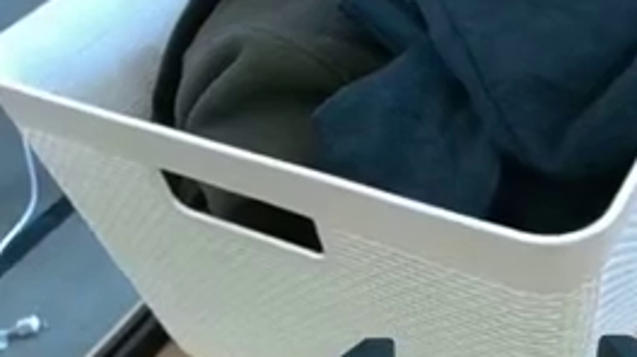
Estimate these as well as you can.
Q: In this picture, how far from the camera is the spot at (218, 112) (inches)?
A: about 13.5in
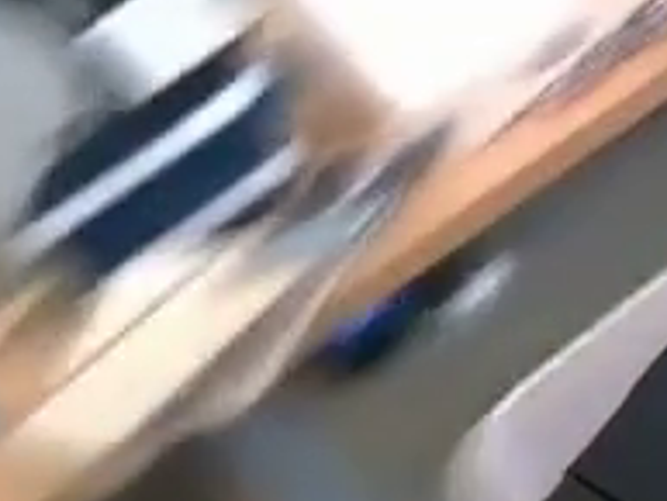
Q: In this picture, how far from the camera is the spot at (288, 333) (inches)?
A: about 38.0in
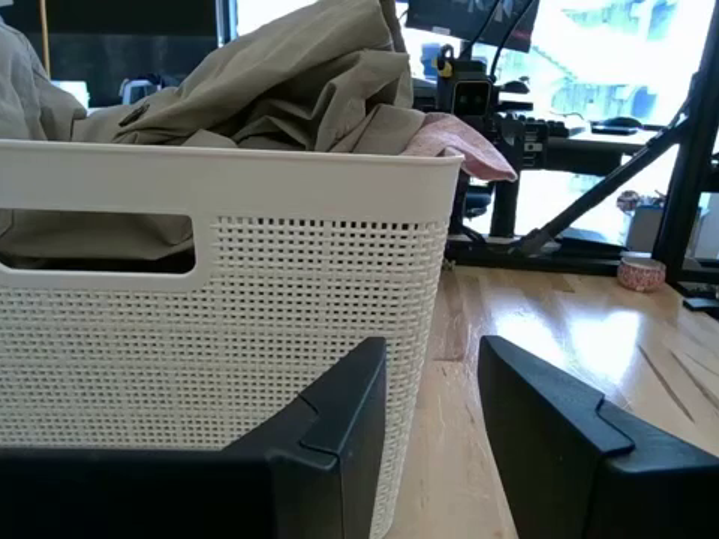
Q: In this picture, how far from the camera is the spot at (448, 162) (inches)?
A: about 7.5in
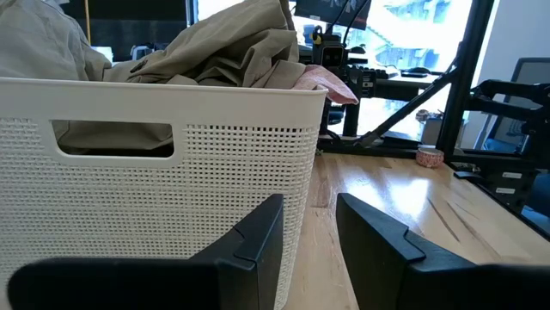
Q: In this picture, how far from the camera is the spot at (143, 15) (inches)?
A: about 130.2in
